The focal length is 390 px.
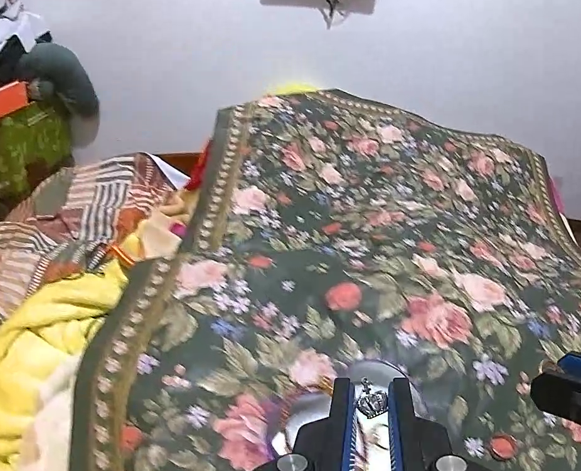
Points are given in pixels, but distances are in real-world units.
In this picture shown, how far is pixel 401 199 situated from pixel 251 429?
46.5 centimetres

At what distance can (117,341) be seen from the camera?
0.283 metres

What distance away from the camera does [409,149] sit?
733 millimetres

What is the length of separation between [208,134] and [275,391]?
1444 millimetres

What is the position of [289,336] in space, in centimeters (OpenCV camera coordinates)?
(-0.2, 7.6, 28.7)

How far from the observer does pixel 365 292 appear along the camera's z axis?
305 mm

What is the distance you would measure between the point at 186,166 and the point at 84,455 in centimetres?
82.0

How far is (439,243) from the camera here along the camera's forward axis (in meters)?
0.439

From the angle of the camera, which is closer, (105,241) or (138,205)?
(105,241)

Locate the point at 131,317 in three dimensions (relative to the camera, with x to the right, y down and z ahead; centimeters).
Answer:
(-14.0, 6.4, 31.0)

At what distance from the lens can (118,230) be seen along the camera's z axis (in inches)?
32.32

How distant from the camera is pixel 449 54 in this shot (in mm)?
1316

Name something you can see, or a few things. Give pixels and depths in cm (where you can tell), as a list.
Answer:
- yellow blanket [34, 342]
- heart-shaped purple tin [289, 438]
- small silver crown-shaped ring [371, 406]
- small orange-red ring [502, 445]
- floral bedspread [436, 242]: 44.2 cm

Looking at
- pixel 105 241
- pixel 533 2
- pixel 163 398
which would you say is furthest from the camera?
pixel 533 2

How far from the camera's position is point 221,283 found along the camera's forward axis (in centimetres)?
32.4

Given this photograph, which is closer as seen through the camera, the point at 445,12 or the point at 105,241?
the point at 105,241

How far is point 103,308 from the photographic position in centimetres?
39.7

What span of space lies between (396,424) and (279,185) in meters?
0.528
